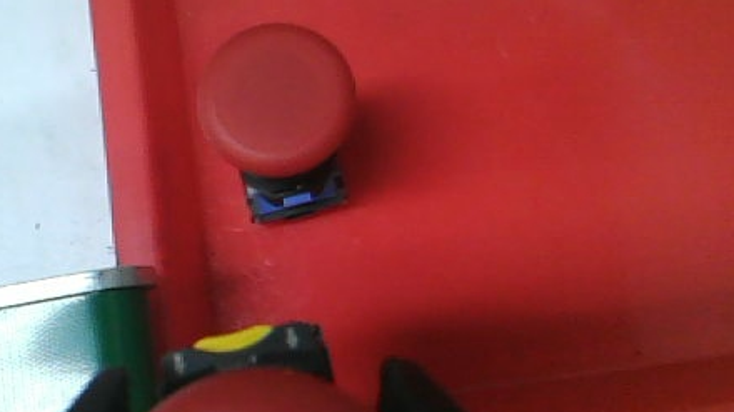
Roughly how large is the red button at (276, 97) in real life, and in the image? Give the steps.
Real span ≈ 3.8 cm
Edges: (252, 171), (300, 27)
Apparent span = √((300 - 252)² + (171 - 27)²) = 152 px
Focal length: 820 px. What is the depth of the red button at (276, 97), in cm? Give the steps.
Distance from the camera = focal length × real span / apparent span = 820 × 3.8 / 152 = 20.5 cm
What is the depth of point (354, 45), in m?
0.280
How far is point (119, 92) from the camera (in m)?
0.251
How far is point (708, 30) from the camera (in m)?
0.271
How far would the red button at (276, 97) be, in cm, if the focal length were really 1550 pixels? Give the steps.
Distance from the camera = focal length × real span / apparent span = 1550 × 3.8 / 152 = 38.8 cm
